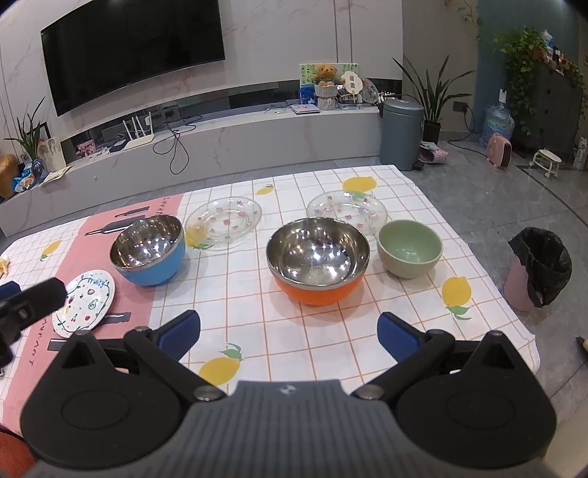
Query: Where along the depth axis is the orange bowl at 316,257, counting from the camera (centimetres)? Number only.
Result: 35.9
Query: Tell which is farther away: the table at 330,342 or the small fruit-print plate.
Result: small fruit-print plate
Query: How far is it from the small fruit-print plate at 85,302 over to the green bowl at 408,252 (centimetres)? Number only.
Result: 52.9
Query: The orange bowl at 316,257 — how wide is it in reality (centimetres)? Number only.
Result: 12.1
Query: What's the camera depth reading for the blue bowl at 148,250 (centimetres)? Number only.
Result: 40.3
